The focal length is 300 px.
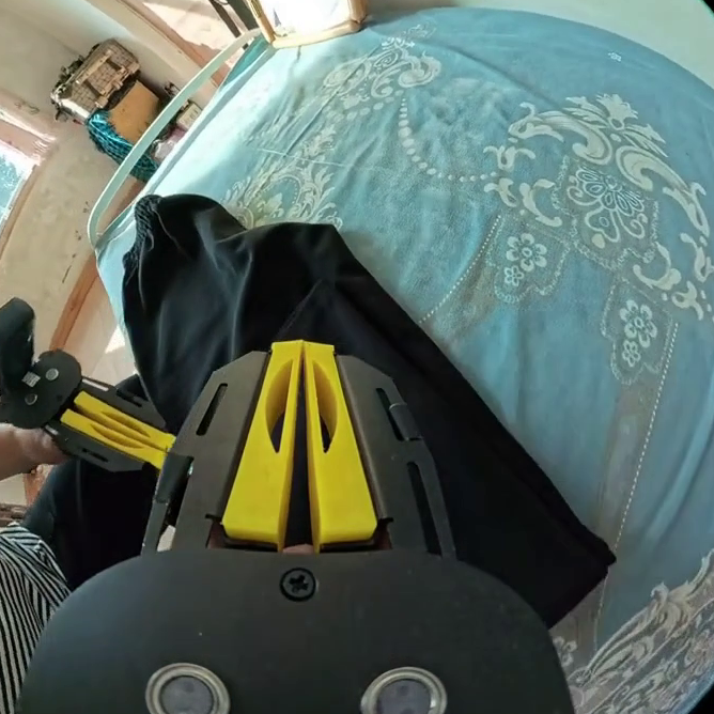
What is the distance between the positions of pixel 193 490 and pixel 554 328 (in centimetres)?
27.4

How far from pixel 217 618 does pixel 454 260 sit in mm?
305

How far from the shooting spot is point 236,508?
0.195 feet

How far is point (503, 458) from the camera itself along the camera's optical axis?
21.3cm

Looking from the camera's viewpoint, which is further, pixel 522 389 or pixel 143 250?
pixel 143 250

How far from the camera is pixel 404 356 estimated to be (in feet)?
0.86

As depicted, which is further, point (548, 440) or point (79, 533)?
point (79, 533)

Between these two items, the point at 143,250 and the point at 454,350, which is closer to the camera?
the point at 454,350

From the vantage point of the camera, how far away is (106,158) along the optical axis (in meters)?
1.84

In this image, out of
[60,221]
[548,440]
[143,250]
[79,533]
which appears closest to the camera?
[548,440]

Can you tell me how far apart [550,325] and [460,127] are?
27.7 cm

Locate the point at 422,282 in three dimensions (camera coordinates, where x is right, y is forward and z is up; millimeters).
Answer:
(65, 289, 71)

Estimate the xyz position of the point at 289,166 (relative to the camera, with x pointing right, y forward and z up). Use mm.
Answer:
(-98, 424, 311)

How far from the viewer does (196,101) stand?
1.52 m

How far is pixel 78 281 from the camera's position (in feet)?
7.53

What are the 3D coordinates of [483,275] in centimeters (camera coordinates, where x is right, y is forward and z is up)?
(12.0, 26.7, 7.4)

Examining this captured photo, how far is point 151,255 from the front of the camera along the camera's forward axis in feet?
1.35

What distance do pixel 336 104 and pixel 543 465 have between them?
59.8 centimetres

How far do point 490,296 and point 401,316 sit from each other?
0.08 m

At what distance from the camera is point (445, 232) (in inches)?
11.51

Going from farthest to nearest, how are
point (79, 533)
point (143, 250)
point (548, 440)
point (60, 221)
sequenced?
point (60, 221), point (143, 250), point (79, 533), point (548, 440)

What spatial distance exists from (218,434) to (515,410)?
8.94 inches

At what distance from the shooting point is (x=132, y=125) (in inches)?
55.77
